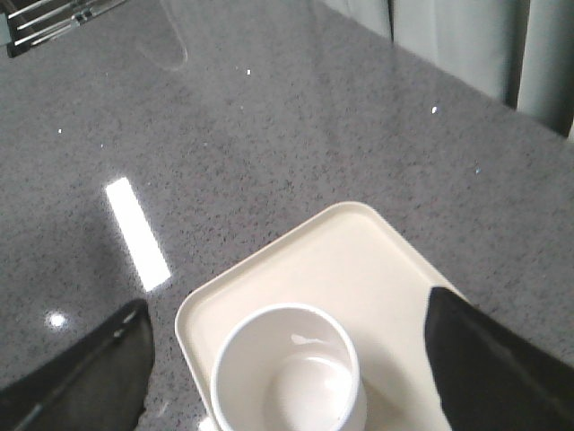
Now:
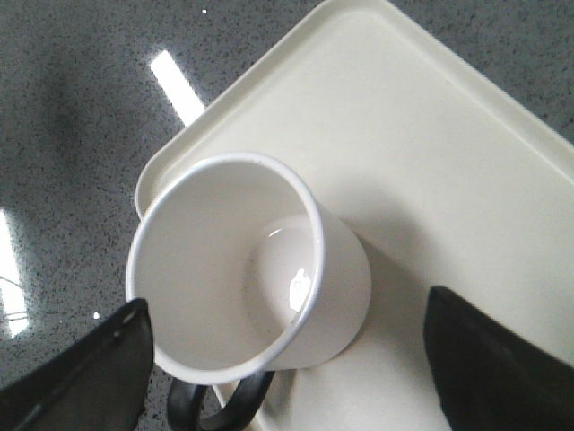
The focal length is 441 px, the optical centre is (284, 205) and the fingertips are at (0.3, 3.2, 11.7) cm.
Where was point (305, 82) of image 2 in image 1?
[317, 255]
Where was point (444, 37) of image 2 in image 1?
[412, 243]
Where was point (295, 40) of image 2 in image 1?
[309, 226]
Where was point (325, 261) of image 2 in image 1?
[359, 380]
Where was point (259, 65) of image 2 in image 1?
[281, 240]
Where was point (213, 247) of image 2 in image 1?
[253, 369]
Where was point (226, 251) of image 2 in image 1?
[259, 374]
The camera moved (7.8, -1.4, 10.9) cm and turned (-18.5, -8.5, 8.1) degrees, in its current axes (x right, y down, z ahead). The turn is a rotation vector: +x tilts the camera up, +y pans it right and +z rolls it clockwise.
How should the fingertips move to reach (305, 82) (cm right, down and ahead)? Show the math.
Same point in image 1: (317, 255)
Lens distortion: small
Corrected for the turn = (317, 255) rotated by (18.5, 8.5, -8.1) degrees = (382, 100)
Disparity in x = 382 - 305 = 77 px
Pixels from centre = 382 - 284 = 98 px
Depth = (focal length * move right - pixels from centre * move ahead) / disparity = (441 * 7.8 - 98 * 10.9) / 77 = (3439.8 - 1068.2) / 77 = 2371.6 / 77 = 30.8 cm
Right of the camera = (x - centre x) * depth / focal length = (305 - 284) * 30.8 / 441 = 1.5 cm
Down from the camera = (y - centre y) * depth / focal length = (82 - 205) * 30.8 / 441 = -8.6 cm
Offset = (right, down, depth) - fingertips = (1.5, -8.6, 30.8) - (0.3, 3.2, 11.7) = (1.2, -11.8, 19.1) cm
Between the fingers? no
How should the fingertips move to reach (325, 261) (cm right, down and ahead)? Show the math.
Same point in image 1: (359, 380)
Lens distortion: small
Corrected for the turn = (359, 380) rotated by (18.5, 8.5, -8.1) degrees = (435, 217)
Disparity in x = 435 - 325 = 110 px
Pixels from centre = 435 - 284 = 151 px
Depth = (focal length * move right - pixels from centre * move ahead) / disparity = (441 * 7.8 - 151 * 10.9) / 110 = (3439.8 - 1645.9) / 110 = 1793.9 / 110 = 16.3 cm
Right of the camera = (x - centre x) * depth / focal length = (325 - 284) * 16.3 / 441 = 1.5 cm
Down from the camera = (y - centre y) * depth / focal length = (261 - 205) * 16.3 / 441 = 2.1 cm
Offset = (right, down, depth) - fingertips = (1.5, 2.1, 16.3) - (0.3, 3.2, 11.7) = (1.2, -1.1, 4.6) cm
Between the fingers? no
